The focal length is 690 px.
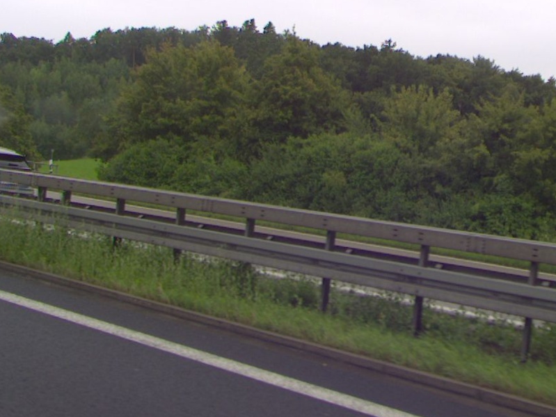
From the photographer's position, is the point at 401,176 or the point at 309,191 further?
the point at 309,191

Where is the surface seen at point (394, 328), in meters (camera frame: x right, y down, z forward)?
(1.34, 1.33, 7.77)

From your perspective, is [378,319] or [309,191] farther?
[309,191]

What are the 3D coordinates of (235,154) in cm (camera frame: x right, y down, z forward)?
(-199, -257, 3466)

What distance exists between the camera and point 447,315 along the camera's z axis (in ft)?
26.5

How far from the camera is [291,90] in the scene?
3226cm

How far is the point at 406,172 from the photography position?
27.8 meters

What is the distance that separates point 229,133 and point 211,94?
2.24m

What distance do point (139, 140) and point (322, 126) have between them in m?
12.1

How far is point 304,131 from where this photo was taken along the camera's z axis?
38.8 m

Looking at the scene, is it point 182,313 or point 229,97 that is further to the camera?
point 229,97

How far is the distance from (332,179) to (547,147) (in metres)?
8.59

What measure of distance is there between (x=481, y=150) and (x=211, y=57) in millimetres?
18290

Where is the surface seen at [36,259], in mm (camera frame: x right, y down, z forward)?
(-3419, 707, 10606)

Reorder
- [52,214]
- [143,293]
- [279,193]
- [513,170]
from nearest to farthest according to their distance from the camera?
1. [143,293]
2. [52,214]
3. [513,170]
4. [279,193]

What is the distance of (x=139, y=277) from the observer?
968cm

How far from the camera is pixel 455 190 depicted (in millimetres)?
26376

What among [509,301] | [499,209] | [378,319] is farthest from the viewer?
[499,209]

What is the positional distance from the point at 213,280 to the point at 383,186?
1940cm

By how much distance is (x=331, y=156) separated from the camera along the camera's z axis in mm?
29294

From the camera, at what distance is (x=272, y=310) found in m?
8.06

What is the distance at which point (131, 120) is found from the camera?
41.6 meters

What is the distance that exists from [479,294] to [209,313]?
126 inches
